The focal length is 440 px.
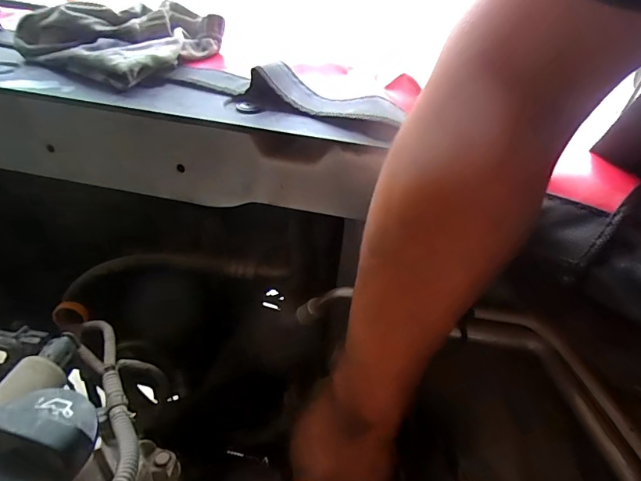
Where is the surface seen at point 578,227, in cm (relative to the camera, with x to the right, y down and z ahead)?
(14.5, -0.7, 24.9)

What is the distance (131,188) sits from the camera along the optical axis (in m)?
0.372

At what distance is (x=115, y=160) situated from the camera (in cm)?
35.8

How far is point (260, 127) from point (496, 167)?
0.545 feet

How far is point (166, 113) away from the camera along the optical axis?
318 mm

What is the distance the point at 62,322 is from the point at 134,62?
0.791 ft

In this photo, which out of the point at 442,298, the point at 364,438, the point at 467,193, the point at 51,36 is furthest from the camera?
the point at 51,36

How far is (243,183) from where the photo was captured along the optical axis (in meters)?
0.346

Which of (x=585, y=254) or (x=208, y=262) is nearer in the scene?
(x=585, y=254)

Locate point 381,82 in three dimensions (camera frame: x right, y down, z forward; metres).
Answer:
(0.055, -0.144, 0.402)

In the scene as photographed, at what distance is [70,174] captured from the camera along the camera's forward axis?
0.375 meters

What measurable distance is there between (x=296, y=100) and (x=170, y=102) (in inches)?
3.79

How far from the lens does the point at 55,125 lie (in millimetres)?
350

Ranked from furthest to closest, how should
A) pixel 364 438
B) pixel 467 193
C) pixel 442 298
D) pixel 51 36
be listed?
pixel 51 36
pixel 364 438
pixel 442 298
pixel 467 193

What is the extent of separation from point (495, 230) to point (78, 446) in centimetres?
22.5

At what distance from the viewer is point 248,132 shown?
314 mm

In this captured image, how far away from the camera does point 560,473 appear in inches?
12.10

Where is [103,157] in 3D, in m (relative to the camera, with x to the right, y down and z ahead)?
(-0.181, -0.069, 0.358)

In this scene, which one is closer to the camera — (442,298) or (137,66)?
(442,298)

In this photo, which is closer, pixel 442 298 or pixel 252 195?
pixel 442 298

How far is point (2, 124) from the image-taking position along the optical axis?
1.183ft

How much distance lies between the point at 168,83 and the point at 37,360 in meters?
0.233

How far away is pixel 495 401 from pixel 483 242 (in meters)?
0.165
